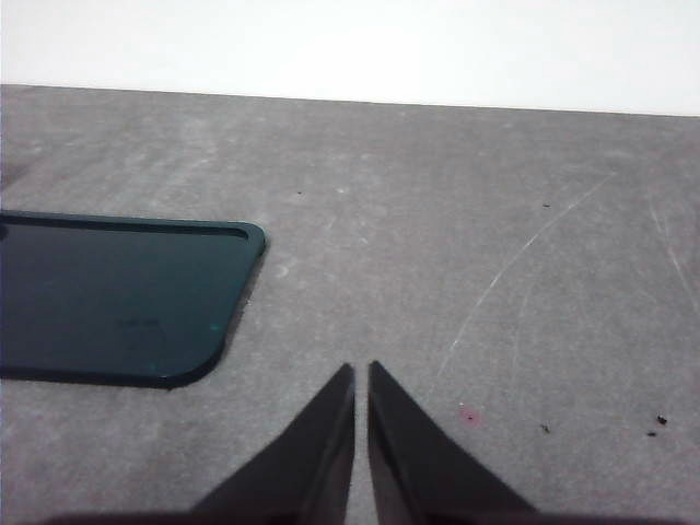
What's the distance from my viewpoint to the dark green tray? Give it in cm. 31.6 cm
